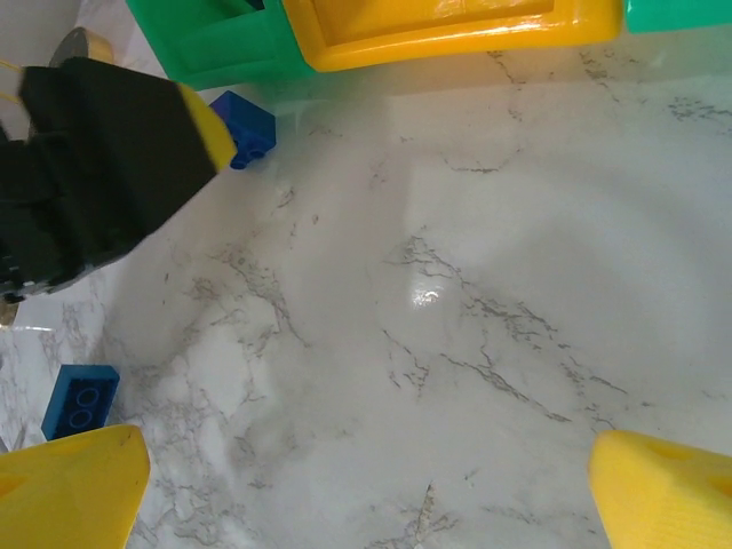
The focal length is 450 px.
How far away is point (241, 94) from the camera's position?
27.7 cm

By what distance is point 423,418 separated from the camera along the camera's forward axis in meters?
0.164

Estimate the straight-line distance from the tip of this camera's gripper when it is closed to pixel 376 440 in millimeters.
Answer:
86

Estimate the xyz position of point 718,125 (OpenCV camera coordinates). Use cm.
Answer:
(9.8, -4.2, 12.4)

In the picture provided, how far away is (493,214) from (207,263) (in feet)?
0.582

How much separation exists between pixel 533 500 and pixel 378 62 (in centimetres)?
16.1

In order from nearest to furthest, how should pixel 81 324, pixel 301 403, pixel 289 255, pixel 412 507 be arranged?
pixel 412 507
pixel 301 403
pixel 289 255
pixel 81 324

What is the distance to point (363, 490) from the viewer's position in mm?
175

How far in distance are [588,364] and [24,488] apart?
13.5 cm

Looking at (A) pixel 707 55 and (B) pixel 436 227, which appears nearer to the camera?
(A) pixel 707 55

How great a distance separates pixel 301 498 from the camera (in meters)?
0.194

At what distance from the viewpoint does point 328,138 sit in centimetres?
22.1

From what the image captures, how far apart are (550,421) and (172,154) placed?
0.156 m

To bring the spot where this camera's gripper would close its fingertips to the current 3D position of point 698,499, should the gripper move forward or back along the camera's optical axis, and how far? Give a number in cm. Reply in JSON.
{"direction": "back", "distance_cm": 2.9}

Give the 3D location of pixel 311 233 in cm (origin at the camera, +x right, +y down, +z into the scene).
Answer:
(-2.6, -2.1, 21.7)

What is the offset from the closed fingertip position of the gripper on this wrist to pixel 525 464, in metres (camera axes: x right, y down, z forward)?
(0.049, 0.022, 0.047)

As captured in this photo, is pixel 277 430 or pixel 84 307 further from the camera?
pixel 84 307

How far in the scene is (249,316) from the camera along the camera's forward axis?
23.5 cm

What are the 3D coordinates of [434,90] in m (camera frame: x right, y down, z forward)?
(0.028, -0.078, 0.187)

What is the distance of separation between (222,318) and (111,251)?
0.103 metres

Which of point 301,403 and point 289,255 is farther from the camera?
point 289,255

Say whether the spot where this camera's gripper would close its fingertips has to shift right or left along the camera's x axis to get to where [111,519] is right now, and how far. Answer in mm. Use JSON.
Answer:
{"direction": "left", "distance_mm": 48}

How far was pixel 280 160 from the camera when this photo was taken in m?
0.242

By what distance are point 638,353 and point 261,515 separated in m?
0.173

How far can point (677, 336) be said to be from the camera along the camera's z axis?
122 mm

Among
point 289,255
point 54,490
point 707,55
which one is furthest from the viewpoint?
point 289,255

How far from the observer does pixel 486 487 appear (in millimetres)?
146
